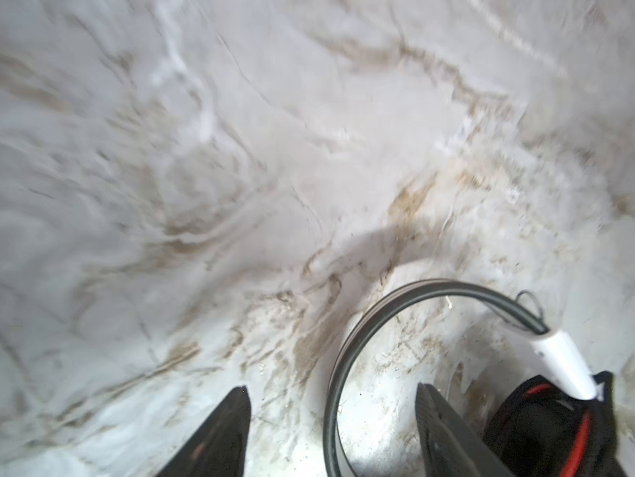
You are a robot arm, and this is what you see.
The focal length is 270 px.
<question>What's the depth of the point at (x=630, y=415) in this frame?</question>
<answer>Roughly 8.3 in</answer>
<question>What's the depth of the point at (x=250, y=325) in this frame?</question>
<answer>Roughly 7.0 in</answer>
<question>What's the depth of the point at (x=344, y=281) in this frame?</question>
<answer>Roughly 7.5 in</answer>
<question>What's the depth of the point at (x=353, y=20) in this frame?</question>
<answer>Roughly 8.9 in</answer>
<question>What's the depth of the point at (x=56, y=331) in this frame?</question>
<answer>Roughly 6.4 in</answer>
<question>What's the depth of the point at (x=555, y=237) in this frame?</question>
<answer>Roughly 8.9 in</answer>
